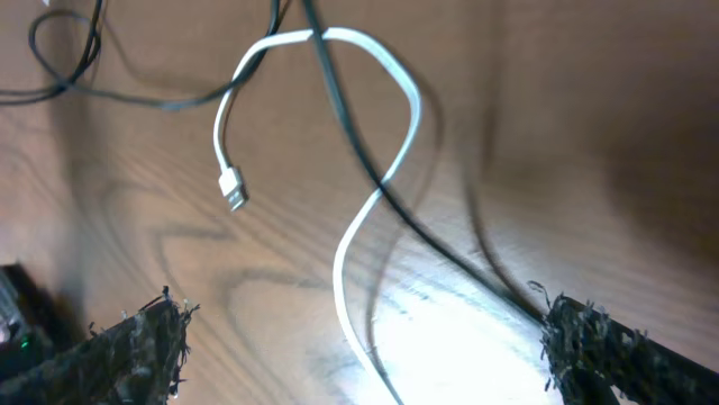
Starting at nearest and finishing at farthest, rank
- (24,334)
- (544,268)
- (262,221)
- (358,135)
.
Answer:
(544,268) → (358,135) → (262,221) → (24,334)

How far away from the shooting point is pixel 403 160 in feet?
0.586

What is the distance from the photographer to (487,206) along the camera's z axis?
157 mm

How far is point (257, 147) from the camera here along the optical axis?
0.781 feet

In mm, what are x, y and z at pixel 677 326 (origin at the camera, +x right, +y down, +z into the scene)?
(108, 42, 121)

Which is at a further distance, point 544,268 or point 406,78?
point 406,78

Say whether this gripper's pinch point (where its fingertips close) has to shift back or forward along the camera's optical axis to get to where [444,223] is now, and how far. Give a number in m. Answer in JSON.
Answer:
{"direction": "forward", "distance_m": 0.072}

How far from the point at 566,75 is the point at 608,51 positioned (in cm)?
1.5

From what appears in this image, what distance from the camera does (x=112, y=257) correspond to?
1.156ft

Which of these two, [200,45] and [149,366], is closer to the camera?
[149,366]

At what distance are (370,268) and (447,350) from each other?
5.3cm

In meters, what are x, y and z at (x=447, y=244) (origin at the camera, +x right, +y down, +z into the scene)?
(0.042, 0.020, 0.166)

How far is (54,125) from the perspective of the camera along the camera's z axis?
1.441 feet

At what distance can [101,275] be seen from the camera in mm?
364

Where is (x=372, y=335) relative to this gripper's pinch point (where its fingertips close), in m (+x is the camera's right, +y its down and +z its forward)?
(0.009, 0.035, 0.094)

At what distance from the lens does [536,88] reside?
0.146 m

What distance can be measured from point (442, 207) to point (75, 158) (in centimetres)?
42.8

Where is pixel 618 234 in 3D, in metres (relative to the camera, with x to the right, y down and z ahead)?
(0.095, 0.012, 0.131)

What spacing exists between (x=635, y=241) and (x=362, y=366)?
136 millimetres

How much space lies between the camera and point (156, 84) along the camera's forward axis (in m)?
0.308

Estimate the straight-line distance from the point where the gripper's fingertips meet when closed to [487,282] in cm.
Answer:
8.3

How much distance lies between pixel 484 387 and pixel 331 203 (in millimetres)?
115

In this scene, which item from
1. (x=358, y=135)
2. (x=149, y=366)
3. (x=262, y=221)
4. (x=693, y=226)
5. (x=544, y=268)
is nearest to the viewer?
(x=149, y=366)

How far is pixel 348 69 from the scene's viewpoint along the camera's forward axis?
19.8cm

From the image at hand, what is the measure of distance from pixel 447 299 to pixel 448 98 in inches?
3.61

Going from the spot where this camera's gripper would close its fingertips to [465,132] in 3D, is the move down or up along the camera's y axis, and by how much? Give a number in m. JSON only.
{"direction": "up", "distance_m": 0.065}
